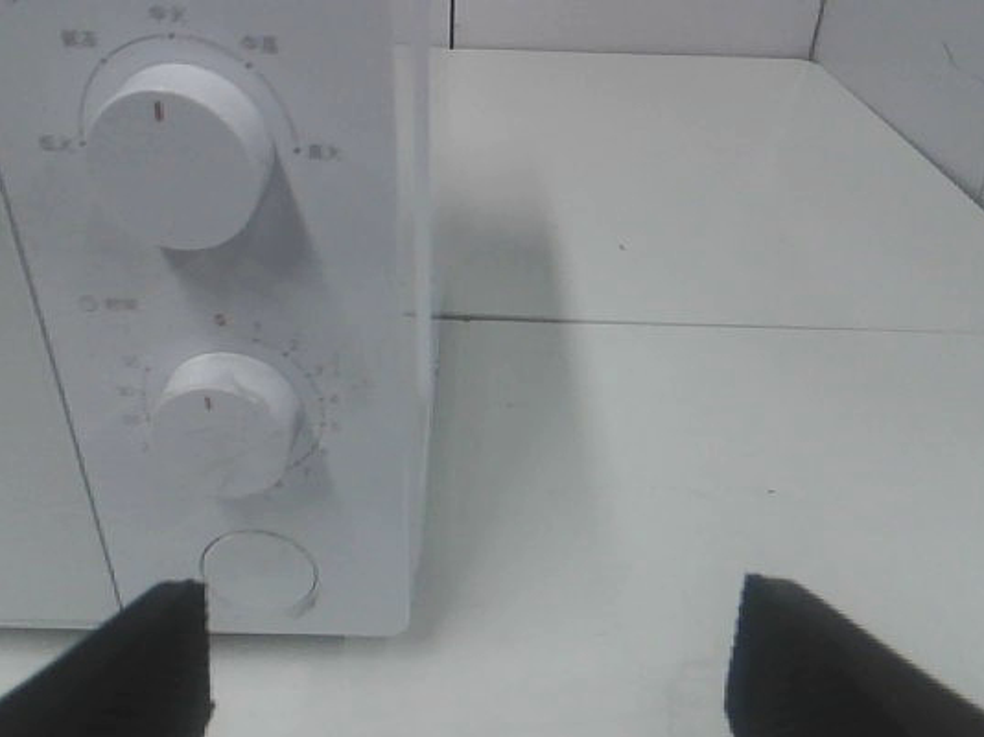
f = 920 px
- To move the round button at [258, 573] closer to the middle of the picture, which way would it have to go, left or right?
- right
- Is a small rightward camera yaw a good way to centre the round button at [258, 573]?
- no
